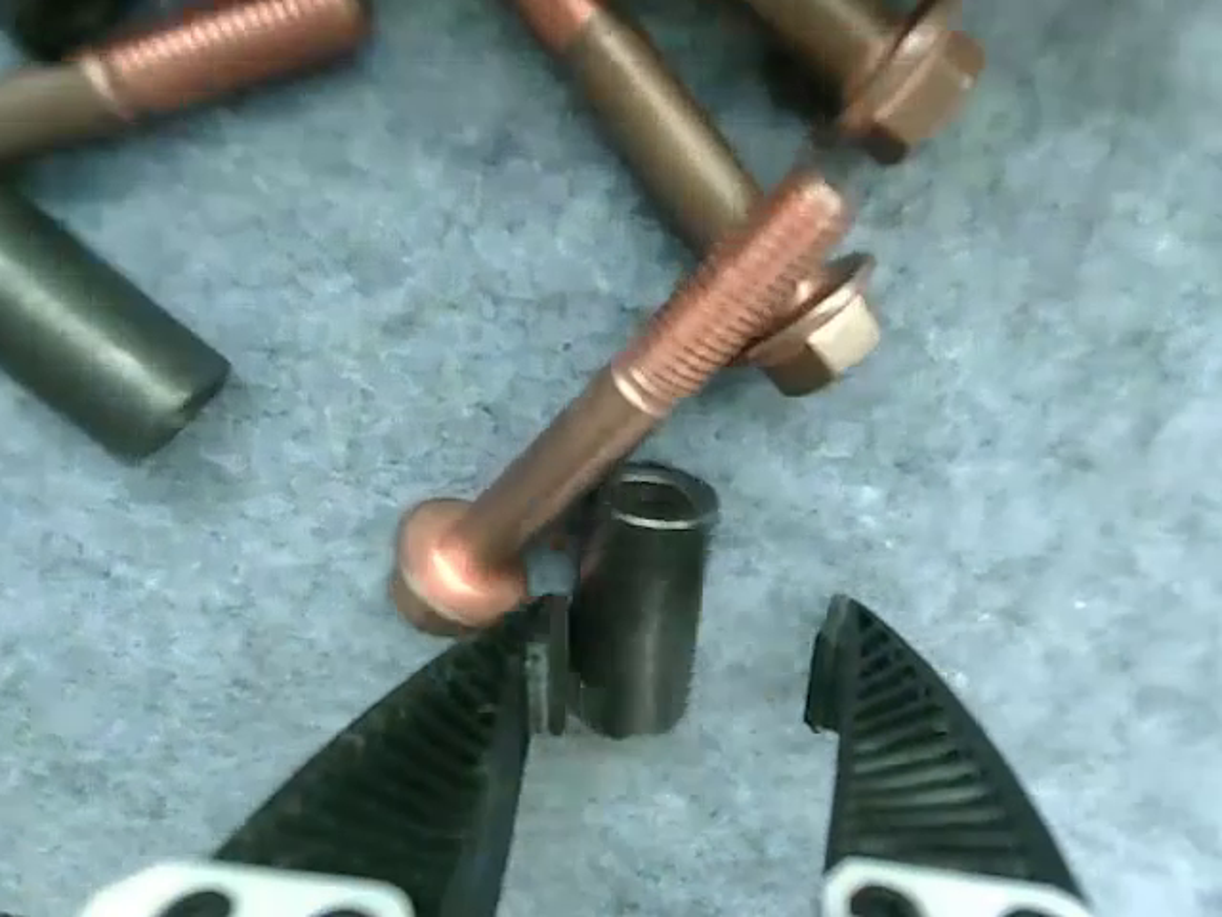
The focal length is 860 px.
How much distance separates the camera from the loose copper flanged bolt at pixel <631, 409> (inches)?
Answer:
The depth is 3.9 inches.
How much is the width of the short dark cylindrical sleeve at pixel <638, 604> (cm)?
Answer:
It's about 1.7 centimetres across.
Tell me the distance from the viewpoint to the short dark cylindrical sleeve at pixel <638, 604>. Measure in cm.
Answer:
Looks like 11.0 centimetres.
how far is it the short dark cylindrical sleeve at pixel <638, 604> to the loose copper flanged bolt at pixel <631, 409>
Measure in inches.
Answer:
roughly 1.0 inches
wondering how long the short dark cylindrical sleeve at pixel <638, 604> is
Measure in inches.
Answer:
Around 1.5 inches, longest side.
